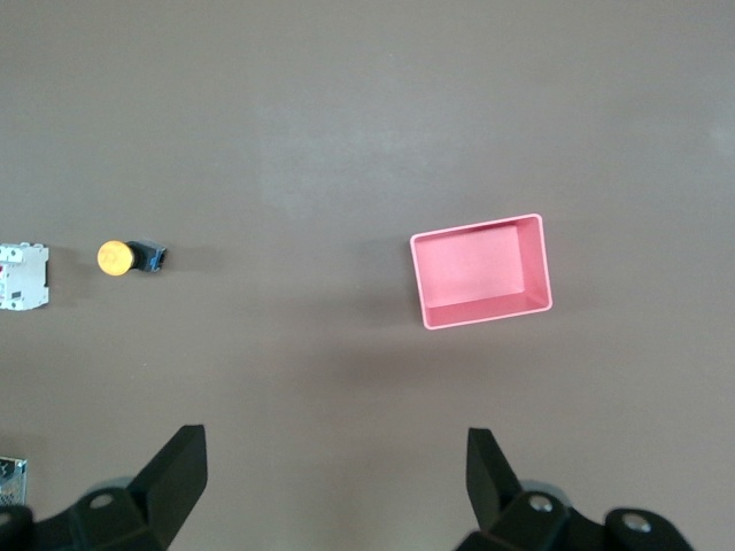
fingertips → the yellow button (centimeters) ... 43.4
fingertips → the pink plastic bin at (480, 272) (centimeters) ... 42.4
